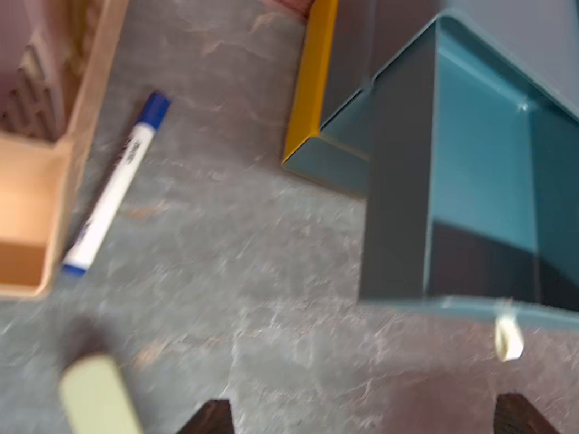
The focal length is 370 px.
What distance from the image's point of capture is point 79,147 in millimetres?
252

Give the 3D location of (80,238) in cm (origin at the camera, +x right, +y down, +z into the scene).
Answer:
(-13.6, 1.3, 28.5)

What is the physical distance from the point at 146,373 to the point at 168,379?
0.050ft

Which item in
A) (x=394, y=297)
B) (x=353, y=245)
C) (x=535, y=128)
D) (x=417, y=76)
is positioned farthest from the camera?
(x=353, y=245)

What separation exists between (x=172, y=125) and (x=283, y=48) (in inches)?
6.13

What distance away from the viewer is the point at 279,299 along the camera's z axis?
0.345m

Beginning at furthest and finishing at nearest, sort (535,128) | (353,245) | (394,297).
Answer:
1. (353,245)
2. (535,128)
3. (394,297)

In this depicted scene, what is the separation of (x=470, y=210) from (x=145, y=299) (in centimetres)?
25.0

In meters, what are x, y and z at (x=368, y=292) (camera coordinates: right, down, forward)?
(0.043, 0.038, 0.196)

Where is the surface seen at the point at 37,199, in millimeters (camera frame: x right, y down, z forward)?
(-161, -12, 285)

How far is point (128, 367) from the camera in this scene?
290 mm

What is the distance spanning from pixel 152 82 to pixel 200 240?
0.135 m

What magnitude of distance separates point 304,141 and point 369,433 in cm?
26.3

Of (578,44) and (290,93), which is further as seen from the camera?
(290,93)

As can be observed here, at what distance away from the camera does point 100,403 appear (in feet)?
0.808

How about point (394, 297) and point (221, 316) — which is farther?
point (221, 316)

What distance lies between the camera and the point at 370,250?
20.3 centimetres

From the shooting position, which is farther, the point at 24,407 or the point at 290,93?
the point at 290,93

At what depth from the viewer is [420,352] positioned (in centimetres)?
39.7

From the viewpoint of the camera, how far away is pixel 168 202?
1.078 ft

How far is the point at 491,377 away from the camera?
0.434 metres

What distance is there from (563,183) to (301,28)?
1.066 ft

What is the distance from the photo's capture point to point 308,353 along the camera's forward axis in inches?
13.56
